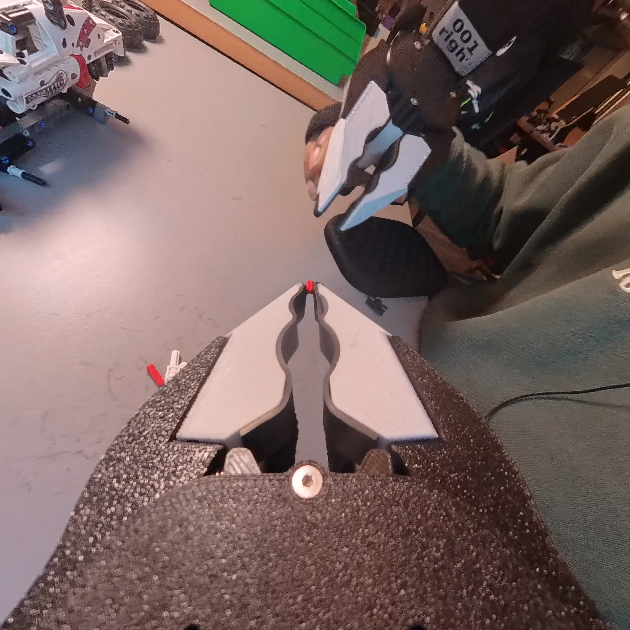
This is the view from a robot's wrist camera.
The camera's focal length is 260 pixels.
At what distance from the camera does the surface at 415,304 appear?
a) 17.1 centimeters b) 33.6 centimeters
b
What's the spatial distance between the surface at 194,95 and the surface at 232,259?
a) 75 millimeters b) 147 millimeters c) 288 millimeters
c
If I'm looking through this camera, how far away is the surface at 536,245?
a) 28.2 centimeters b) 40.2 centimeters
a
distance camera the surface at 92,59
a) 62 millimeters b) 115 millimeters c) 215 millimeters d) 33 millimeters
c
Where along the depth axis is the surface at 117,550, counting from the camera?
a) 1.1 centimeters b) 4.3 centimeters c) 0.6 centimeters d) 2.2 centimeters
b
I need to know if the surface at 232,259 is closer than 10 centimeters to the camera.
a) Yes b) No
b
